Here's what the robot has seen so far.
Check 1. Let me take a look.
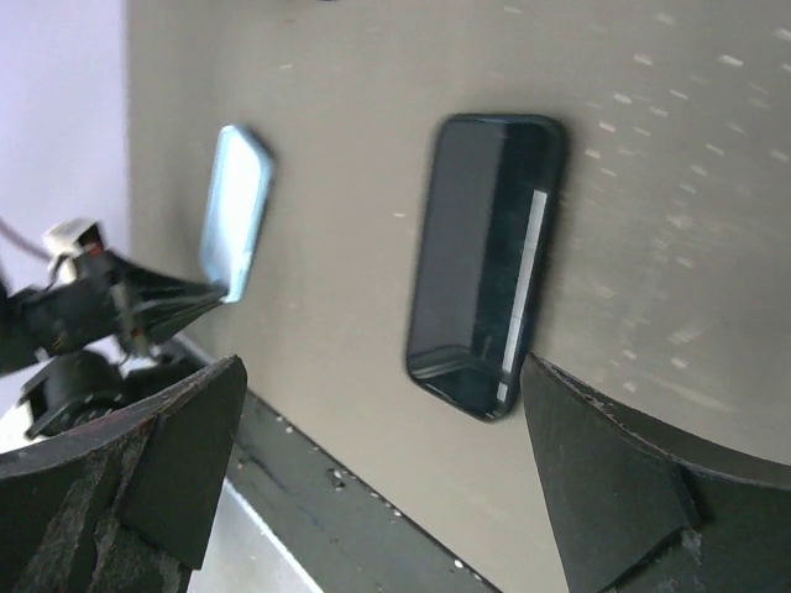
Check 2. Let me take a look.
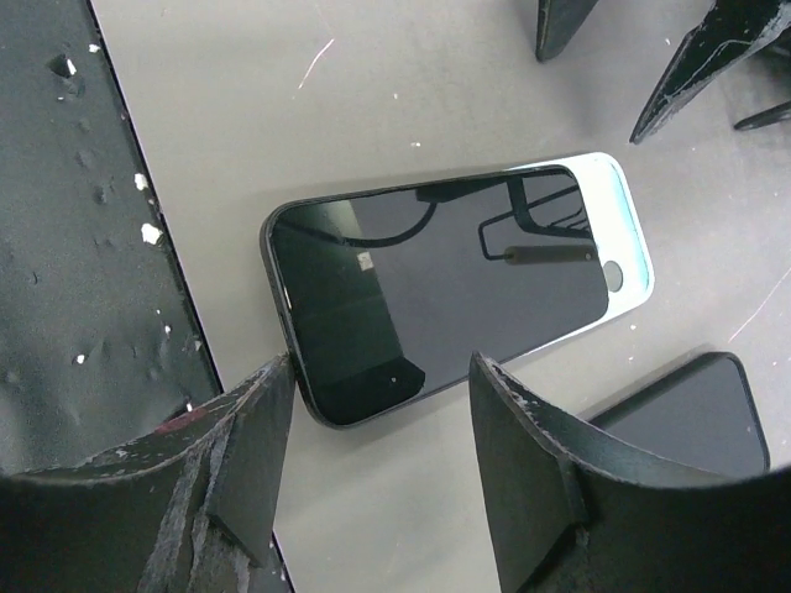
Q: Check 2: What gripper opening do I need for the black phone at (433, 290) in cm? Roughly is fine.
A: Around 8 centimetres across.
